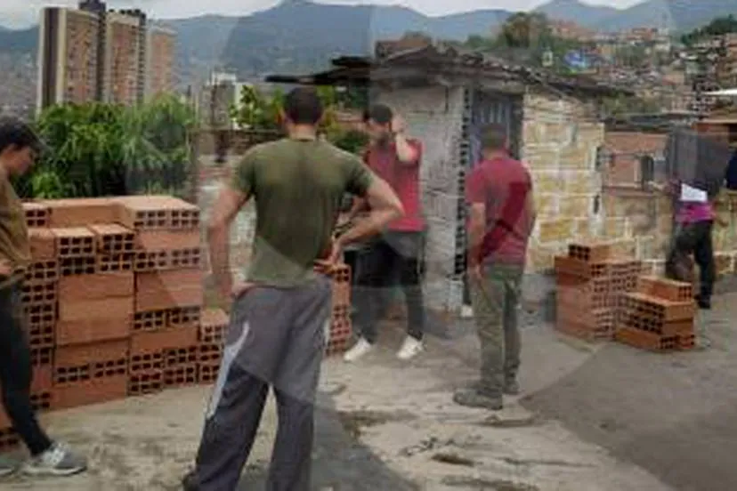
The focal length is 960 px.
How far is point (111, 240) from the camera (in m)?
4.363
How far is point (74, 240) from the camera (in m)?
4.230
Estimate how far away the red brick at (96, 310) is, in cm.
429.1
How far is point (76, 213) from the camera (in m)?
4.484
